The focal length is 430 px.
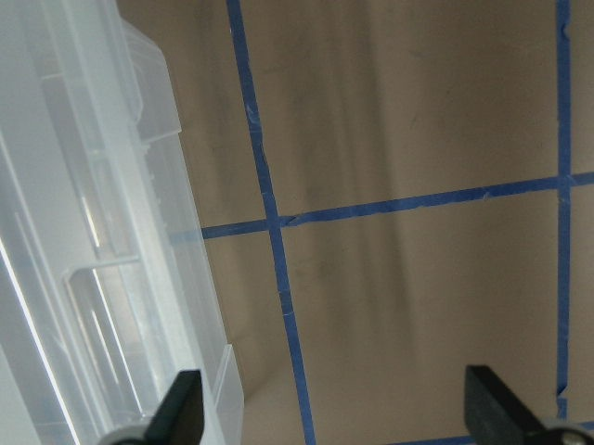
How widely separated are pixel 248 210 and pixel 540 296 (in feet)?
0.861

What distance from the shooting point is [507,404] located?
11.8 cm

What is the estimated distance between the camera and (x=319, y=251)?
0.366 meters

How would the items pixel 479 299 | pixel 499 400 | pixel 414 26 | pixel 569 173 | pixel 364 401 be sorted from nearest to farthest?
1. pixel 499 400
2. pixel 414 26
3. pixel 569 173
4. pixel 479 299
5. pixel 364 401

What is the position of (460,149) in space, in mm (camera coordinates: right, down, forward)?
(126, -56, 341)

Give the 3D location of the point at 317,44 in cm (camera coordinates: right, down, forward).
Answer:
(1.2, -13.2, 32.3)

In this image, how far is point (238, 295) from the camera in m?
0.378

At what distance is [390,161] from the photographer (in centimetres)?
34.5

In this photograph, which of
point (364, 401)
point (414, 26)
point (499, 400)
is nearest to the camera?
point (499, 400)

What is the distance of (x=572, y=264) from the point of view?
1.190 ft

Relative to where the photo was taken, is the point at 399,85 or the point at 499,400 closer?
the point at 499,400

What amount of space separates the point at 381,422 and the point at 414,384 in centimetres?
5.1

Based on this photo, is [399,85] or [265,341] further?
[265,341]

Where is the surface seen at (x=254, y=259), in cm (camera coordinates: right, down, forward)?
(-4.1, 3.4, 36.9)

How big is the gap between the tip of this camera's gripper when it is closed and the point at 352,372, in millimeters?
251

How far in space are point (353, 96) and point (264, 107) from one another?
0.227ft

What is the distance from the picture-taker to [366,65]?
326 mm

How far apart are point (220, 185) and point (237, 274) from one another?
0.079m

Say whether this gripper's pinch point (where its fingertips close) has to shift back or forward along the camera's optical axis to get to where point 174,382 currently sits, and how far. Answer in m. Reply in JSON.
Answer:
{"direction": "back", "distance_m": 0.025}

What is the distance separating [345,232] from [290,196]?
0.183ft

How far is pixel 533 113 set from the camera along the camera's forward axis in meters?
0.332

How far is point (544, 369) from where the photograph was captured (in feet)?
1.277

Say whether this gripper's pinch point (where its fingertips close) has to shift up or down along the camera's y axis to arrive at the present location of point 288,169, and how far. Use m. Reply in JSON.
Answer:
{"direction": "up", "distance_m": 0.101}

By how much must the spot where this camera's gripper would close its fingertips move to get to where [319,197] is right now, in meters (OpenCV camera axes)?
(0.003, -0.079, 0.194)

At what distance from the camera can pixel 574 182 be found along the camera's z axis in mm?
345

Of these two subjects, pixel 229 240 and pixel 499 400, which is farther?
pixel 229 240

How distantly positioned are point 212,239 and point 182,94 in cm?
12.0
